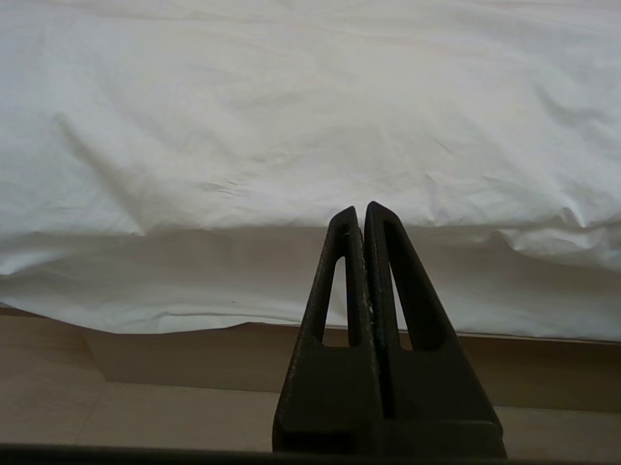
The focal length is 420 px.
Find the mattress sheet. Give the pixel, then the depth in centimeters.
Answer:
(233, 283), 54.3 centimeters

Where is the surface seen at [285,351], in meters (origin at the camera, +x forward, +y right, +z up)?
(0.717, -0.041, -0.202)

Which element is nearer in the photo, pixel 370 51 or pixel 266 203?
pixel 266 203

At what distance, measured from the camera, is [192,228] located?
0.394 m

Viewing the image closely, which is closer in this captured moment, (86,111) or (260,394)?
(86,111)

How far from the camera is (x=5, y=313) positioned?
0.593 m

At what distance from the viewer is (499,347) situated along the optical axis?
0.674 m

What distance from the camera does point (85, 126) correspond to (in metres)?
0.393

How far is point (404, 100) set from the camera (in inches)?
15.86

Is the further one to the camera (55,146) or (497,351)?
(497,351)

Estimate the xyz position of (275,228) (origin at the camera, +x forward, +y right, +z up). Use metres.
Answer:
(0.389, -0.031, 0.004)

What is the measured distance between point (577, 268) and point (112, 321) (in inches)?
22.88

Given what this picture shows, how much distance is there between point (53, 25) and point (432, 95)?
1.305ft

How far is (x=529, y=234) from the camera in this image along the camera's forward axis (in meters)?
0.397

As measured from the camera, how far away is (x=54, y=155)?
397mm

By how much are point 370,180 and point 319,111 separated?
84mm

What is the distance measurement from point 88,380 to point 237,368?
0.315 metres

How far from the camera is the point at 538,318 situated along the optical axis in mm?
526
